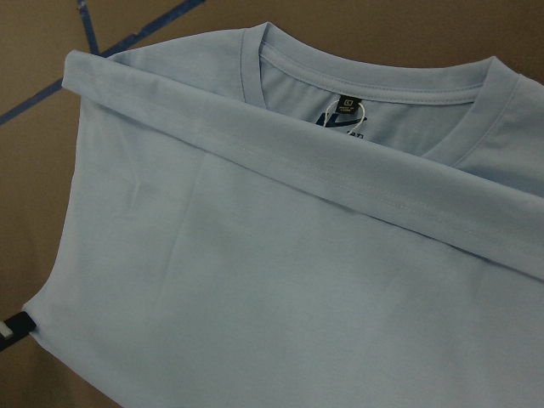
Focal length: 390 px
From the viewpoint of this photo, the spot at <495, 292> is 25.0 centimeters away.
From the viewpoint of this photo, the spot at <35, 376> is 41.1 centimeters away.
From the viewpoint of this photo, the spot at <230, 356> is 32.1 centimeters away.
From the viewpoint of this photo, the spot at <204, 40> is 32.5 centimeters away.
